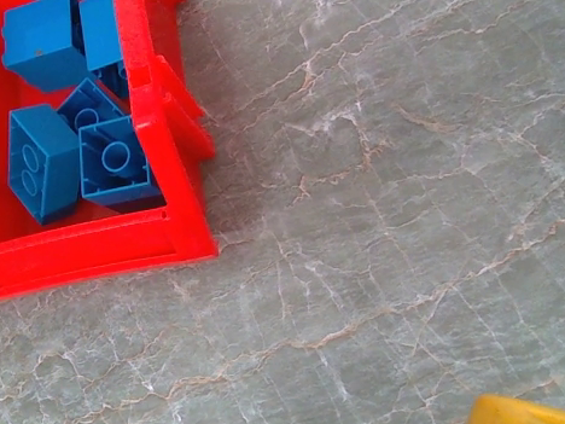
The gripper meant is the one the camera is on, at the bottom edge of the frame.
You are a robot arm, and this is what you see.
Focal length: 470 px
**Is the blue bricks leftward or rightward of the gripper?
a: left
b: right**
a

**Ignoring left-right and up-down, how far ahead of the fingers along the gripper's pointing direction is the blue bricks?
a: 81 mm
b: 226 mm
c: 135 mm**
c

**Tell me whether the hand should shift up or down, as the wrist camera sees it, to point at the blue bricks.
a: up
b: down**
a

